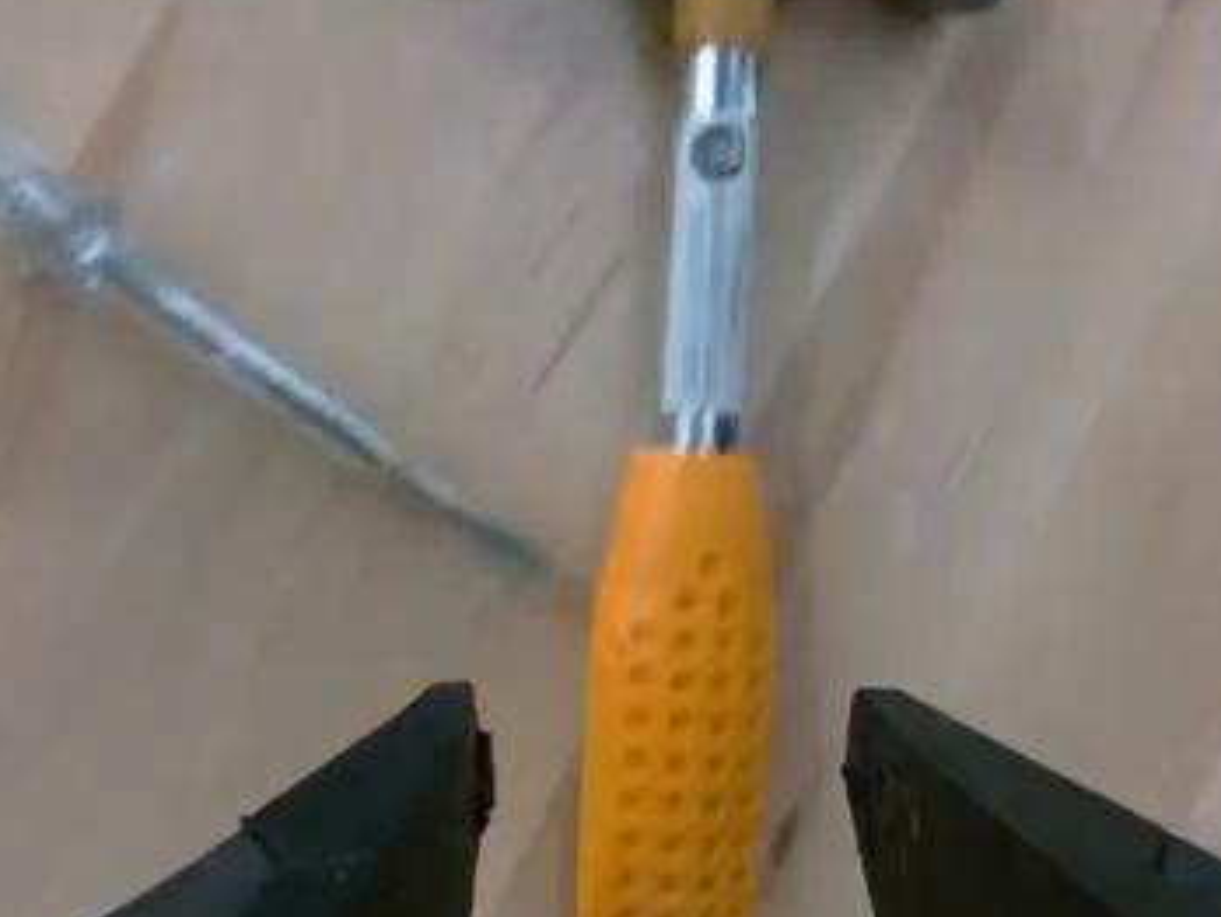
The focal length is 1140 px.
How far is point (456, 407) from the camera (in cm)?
13.7
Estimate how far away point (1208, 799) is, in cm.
16.4
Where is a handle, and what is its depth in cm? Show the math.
Pixel: (673, 768)
Edges: (586, 800), (764, 810)
Size in pixels = sqrt((764 - 586)^2 + (810 - 800)^2) = 178 px
True size: about 2.1 cm
Distance = focal length * true size / size in pixels = 1140 * 2.1 / 178 = 13.4 cm
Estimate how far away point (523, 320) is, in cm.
13.8
